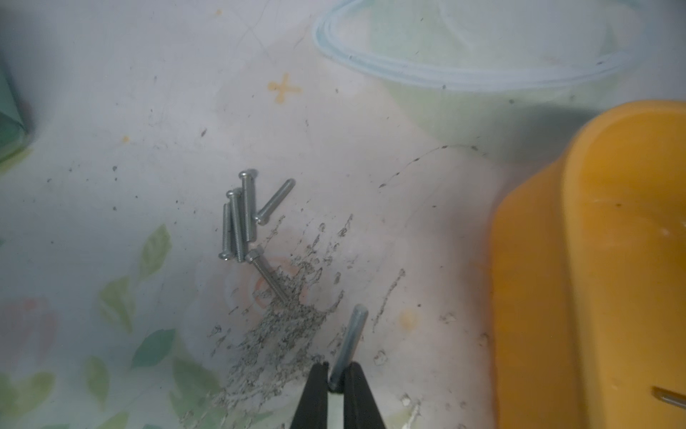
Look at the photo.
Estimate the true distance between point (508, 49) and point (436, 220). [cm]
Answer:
14.7
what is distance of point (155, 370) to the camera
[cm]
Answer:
13.6
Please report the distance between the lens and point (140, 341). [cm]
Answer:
13.8
